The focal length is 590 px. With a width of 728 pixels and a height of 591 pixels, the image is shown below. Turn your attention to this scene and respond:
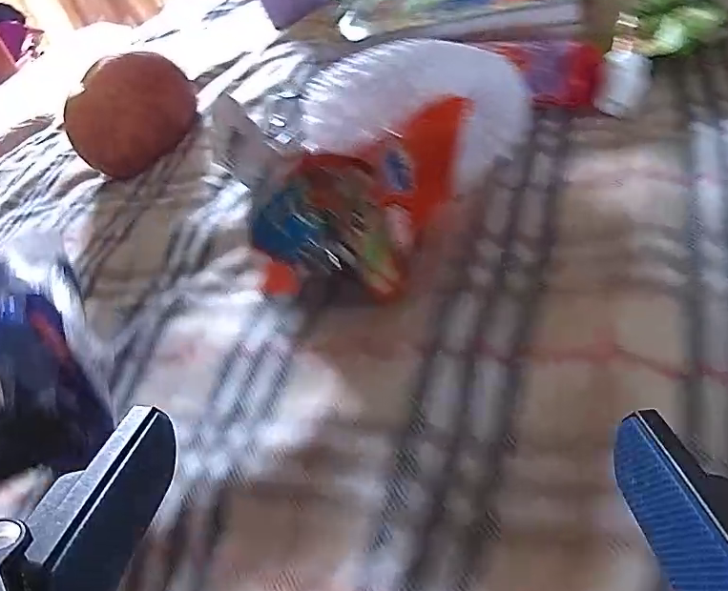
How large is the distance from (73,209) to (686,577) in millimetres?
411

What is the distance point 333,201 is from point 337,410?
0.209 feet

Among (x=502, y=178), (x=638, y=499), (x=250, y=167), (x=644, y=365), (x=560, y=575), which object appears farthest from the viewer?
(x=250, y=167)

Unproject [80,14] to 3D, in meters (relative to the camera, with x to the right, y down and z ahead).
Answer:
(-1.869, -1.775, 3.178)

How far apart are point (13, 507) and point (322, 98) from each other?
0.696ft

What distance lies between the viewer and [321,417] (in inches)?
6.97

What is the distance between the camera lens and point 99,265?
0.308 meters

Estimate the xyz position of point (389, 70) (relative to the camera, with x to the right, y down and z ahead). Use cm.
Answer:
(0.9, -8.1, 20.0)

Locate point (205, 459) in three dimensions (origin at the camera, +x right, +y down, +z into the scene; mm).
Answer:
(-52, 55, 185)

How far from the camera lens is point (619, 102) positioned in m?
0.218

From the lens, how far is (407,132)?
18.5cm

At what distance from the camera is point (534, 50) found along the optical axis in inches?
9.19

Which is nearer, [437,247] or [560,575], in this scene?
[560,575]

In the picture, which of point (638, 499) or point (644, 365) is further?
point (644, 365)

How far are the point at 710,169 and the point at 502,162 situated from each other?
0.279 feet

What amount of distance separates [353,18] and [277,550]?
306 mm

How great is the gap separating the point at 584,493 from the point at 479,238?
10.1 centimetres

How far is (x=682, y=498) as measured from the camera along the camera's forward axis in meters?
0.080

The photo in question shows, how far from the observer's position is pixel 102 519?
0.275 feet

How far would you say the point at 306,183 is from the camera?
17.2 cm

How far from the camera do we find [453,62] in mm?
197

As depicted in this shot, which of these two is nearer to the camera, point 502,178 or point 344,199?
point 344,199

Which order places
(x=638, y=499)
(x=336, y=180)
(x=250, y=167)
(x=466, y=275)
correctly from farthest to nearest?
(x=250, y=167) > (x=466, y=275) > (x=336, y=180) > (x=638, y=499)
